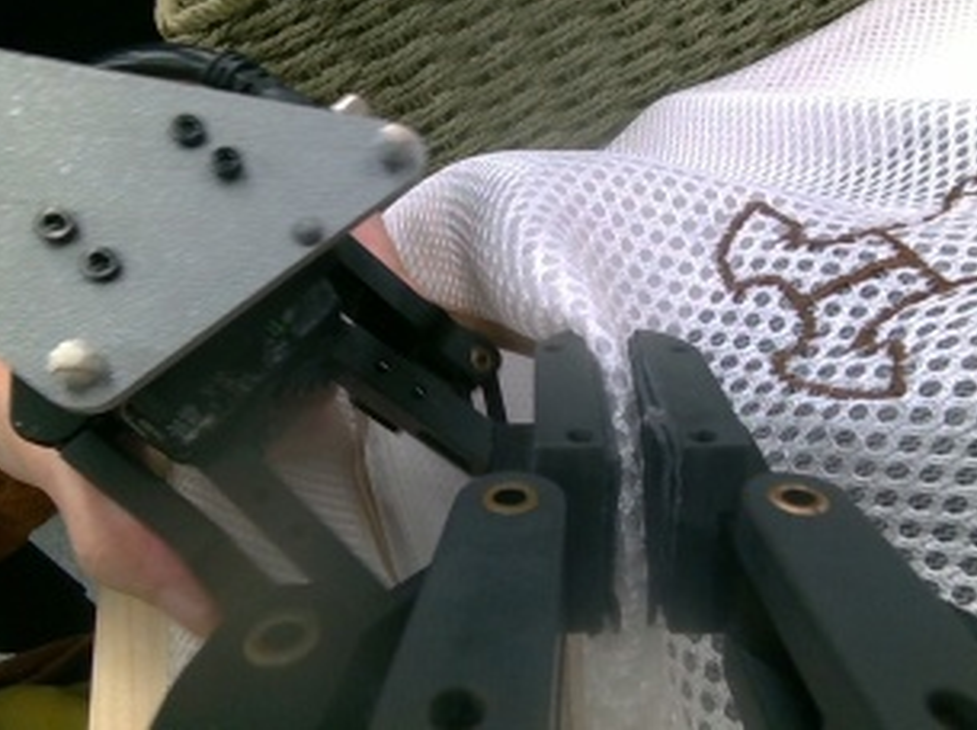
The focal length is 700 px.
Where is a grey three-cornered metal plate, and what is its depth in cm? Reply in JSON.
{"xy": [14, 139], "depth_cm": 8.5}
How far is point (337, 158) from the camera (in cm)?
9.9
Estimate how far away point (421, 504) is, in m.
0.200
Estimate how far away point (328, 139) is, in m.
0.099
